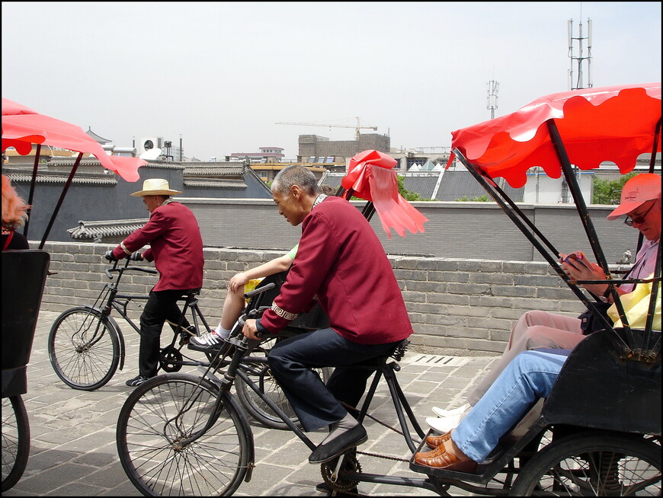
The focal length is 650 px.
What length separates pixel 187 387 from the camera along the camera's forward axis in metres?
3.74

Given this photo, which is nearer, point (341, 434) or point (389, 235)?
point (341, 434)

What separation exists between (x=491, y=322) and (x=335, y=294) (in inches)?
180

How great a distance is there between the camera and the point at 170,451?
4.02m

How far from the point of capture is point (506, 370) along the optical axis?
3258 mm

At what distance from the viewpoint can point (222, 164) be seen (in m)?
38.4

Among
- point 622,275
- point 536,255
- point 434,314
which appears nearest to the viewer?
point 622,275

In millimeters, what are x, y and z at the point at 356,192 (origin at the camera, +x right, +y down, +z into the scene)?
(211, -484, 5559)

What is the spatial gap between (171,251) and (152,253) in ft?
1.21

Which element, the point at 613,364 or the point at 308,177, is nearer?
the point at 613,364

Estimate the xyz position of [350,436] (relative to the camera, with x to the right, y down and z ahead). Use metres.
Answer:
(0.10, 1.01, 3.50)

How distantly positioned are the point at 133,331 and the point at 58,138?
579 centimetres

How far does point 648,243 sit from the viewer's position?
389 centimetres

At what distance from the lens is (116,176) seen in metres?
24.5

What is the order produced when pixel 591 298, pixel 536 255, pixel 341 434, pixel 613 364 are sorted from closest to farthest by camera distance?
pixel 613 364, pixel 341 434, pixel 591 298, pixel 536 255

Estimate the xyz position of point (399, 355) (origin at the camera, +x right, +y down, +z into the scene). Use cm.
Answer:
(39, 61, 371)

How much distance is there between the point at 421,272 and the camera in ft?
26.2

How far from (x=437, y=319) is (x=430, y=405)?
2.05 meters

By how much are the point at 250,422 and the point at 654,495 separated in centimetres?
324

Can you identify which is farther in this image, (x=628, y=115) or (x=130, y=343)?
(x=130, y=343)

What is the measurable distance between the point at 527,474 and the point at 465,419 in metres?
0.39

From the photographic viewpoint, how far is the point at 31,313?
12.3 ft

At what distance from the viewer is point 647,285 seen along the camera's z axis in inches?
124
